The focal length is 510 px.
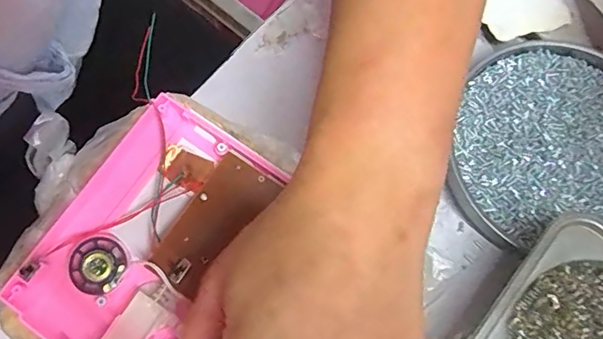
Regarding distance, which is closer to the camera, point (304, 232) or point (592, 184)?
point (304, 232)

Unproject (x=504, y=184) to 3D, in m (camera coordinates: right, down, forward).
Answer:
(0.120, 0.008, 0.319)

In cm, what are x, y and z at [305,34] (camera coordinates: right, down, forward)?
(0.2, -9.1, 34.3)

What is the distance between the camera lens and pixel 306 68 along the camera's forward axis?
33.5 cm

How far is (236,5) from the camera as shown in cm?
62.9

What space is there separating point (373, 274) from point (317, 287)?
0.023 meters

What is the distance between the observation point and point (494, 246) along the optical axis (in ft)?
1.038

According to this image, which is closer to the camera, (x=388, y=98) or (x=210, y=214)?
(x=388, y=98)

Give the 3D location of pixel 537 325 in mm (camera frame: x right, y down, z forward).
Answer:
(116, 77, 271)

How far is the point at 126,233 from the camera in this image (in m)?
0.263

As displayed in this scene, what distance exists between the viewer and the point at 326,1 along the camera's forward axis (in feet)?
1.136

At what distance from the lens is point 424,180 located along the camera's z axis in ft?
0.657

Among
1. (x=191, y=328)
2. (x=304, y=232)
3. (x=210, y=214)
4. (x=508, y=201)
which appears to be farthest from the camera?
(x=508, y=201)

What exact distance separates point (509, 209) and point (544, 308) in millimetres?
61

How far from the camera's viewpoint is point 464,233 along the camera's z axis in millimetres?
319

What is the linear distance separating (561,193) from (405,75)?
177mm

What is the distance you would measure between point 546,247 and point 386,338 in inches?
5.32

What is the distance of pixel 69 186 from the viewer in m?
0.260

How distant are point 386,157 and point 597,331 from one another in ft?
0.519

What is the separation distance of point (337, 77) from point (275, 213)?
5.8cm

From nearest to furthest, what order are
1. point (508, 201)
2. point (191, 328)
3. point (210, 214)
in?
point (191, 328) → point (210, 214) → point (508, 201)

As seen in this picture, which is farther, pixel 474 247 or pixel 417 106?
pixel 474 247

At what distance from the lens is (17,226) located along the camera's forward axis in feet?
1.279
